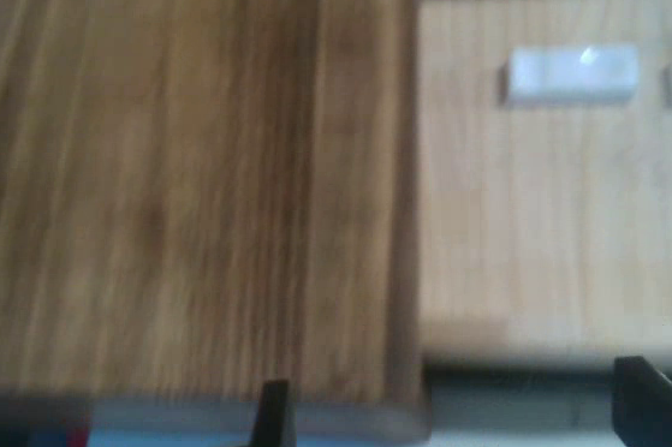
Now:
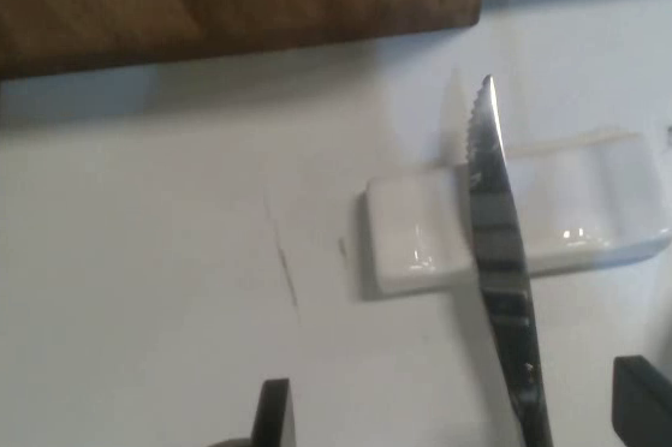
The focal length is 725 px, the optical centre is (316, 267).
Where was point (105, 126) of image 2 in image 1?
out of view
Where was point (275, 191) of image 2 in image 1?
out of view
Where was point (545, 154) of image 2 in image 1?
out of view
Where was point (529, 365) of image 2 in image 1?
out of view
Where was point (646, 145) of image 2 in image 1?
out of view
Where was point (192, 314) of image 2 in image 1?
out of view
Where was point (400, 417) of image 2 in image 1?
out of view
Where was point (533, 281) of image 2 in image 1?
out of view
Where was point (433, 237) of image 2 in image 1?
out of view
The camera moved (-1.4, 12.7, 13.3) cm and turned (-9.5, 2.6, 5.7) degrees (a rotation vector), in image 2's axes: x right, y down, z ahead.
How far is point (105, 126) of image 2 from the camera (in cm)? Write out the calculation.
Match in image 1: out of view, so can't triangulate
Depth by eye ≈ 31.5 cm
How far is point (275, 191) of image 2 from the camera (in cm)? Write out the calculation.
Match in image 1: out of view, so can't triangulate
Depth by eye ≈ 29.7 cm
